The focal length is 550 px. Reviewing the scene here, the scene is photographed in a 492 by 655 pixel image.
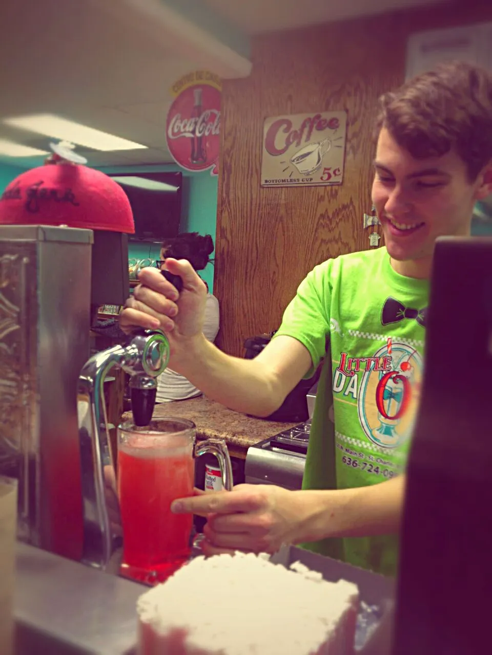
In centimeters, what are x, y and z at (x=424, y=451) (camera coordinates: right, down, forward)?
(7, 5, 22)

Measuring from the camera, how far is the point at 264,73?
4.24 ft

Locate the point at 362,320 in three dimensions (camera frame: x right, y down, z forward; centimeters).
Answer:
(22, -1, 104)

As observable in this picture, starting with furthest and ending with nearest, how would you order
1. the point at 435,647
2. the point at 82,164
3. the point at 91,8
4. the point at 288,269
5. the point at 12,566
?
the point at 288,269 → the point at 91,8 → the point at 82,164 → the point at 12,566 → the point at 435,647

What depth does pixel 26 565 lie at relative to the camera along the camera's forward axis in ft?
1.62

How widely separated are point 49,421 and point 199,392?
1.56 metres

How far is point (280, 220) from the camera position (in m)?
1.76

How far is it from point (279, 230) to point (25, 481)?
1.36 m

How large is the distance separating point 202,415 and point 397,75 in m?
1.49

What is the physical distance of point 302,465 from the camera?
1.72 metres

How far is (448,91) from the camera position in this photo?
784 millimetres

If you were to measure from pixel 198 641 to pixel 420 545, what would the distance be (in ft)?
0.68

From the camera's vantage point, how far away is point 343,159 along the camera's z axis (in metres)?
1.51

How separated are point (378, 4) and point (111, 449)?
2.18 feet

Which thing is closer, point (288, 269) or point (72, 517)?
point (72, 517)

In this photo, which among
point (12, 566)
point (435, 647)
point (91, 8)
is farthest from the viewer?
point (91, 8)

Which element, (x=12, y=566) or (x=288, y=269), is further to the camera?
(x=288, y=269)

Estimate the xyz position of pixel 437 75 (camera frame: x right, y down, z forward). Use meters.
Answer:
(0.25, -0.33, 0.72)

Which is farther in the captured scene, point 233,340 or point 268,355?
point 233,340

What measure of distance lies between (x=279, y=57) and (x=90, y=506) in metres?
0.98

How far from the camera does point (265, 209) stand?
69.1 inches

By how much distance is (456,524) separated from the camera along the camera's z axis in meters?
0.22

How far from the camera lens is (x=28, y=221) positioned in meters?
0.59
